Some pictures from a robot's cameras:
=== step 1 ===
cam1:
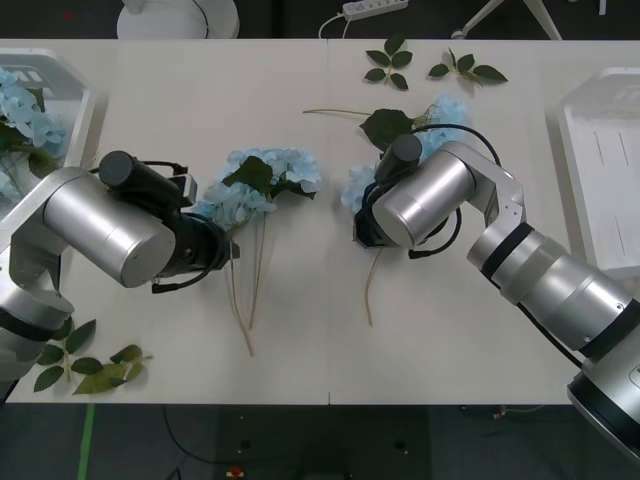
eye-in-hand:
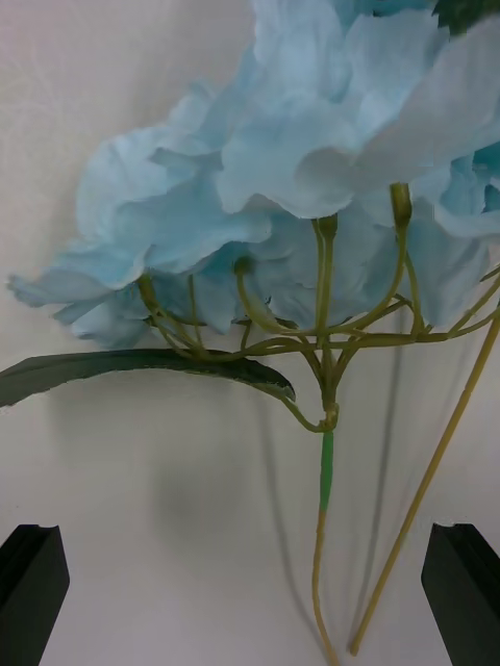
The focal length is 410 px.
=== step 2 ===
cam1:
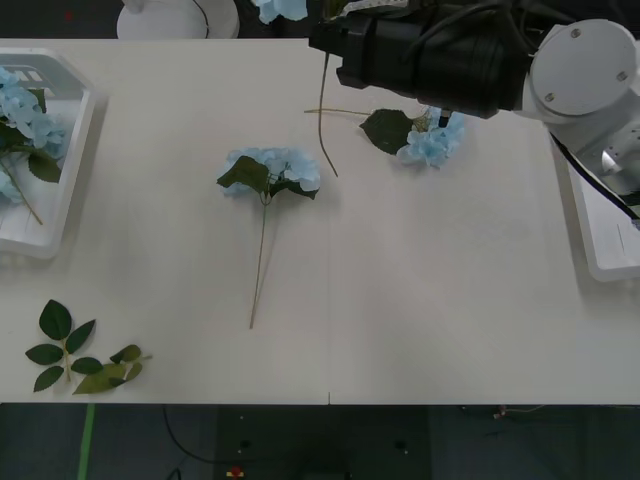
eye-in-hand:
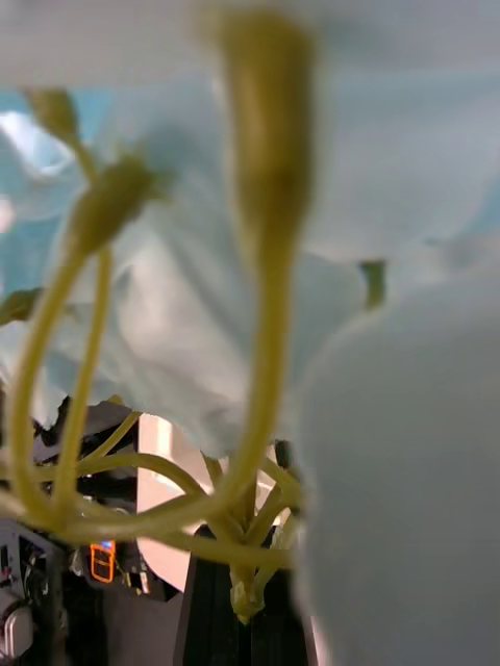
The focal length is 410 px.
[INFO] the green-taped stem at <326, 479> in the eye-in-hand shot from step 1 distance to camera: 174 millimetres
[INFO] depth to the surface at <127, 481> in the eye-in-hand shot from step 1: 163 millimetres
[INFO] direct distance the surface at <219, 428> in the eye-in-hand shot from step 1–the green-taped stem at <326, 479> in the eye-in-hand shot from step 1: 52 millimetres
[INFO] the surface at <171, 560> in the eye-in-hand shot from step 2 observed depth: 512 millimetres
